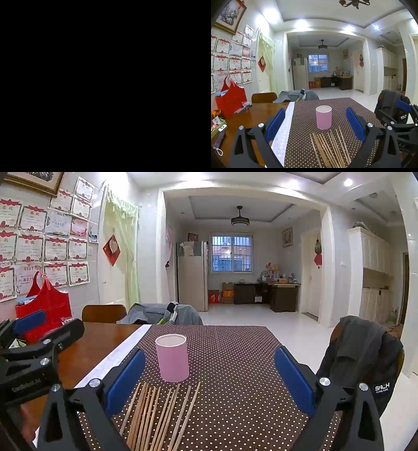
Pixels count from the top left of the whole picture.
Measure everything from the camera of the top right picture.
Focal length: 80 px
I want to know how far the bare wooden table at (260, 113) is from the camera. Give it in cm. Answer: 52.7
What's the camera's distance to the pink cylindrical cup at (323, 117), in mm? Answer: 373
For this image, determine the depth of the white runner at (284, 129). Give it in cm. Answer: 37.8
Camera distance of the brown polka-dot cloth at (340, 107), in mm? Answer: 625
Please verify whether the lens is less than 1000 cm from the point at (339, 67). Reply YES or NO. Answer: YES.
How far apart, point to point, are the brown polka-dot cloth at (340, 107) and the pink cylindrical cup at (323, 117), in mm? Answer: 303
